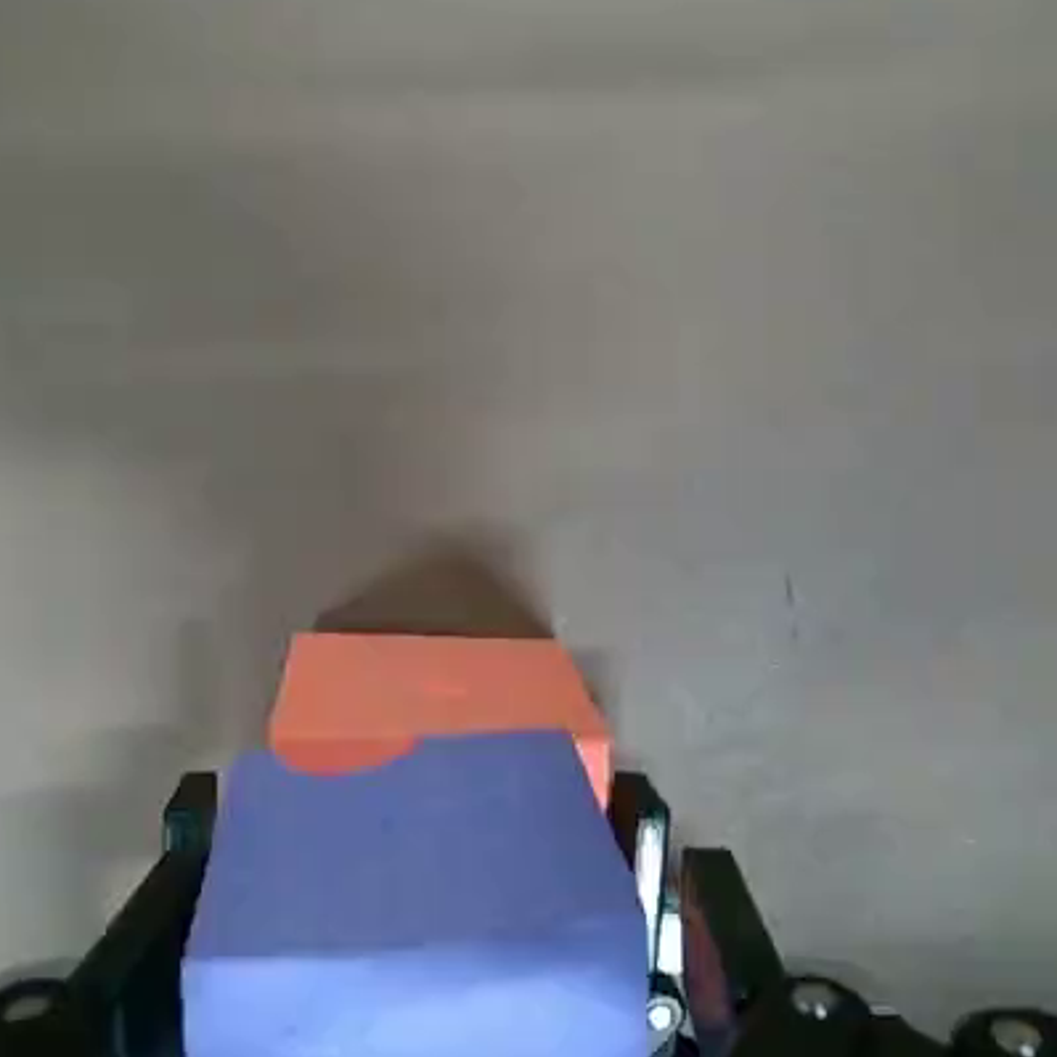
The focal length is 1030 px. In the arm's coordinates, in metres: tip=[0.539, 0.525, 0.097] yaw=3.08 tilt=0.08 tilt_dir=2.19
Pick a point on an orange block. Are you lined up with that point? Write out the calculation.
Orange block: at (358, 695)
Going straight down, the gripper lands at: (456, 875)
Gap right in the picture ≈ -0.017 m
Gap up in the picture ≈ 0.016 m
Picture right, in the arm's axes = (cos(yaw), sin(yaw)) = (cos(3.08), sin(3.08)) = (-0.998, 0.062)
Picture up, in the arm's axes = (-sin(yaw), cos(yaw)) = (-0.062, -0.998)
Move = gap right × picture right + gap up × picture up = -0.017 × (-0.998, 0.062) + 0.016 × (-0.062, -0.998) = (0.016, -0.017) m
Goal = tip + move = (0.539, 0.525) + (0.016, -0.017) = (0.555, 0.508) m
Length of the move = √(0.016² + (-0.017)²) = 0.023 m
Lined up (within 0.02 m)? 0.023 ≥ 0.02, so no
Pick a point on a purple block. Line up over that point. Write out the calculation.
Purple block: at (417, 947)
Going straight down, the gripper lands at: (456, 875)
Gap right in the picture ≈ -0.004 m
Gap up in the picture ≈ 0.013 m, after correcting for the viewing angle (in raw pixels, the point is below the landing spot)
Picture right, in the arm's axes = (cos(yaw), sin(yaw)) = (cos(3.08), sin(3.08)) = (-0.998, 0.062)
Picture up, in the arm's axes = (-sin(yaw), cos(yaw)) = (-0.062, -0.998)
Move = gap right × picture right + gap up × picture up = -0.004 × (-0.998, 0.062) + 0.013 × (-0.062, -0.998) = (0.003, -0.013) m
Goal = tip + move = (0.539, 0.525) + (0.003, -0.013) = (0.542, 0.512) m
Length of the move = √(0.003² + (-0.013)²) = 0.013 m
Lined up to begin with (within 0.02 m)? 0.013 < 0.02, so yes
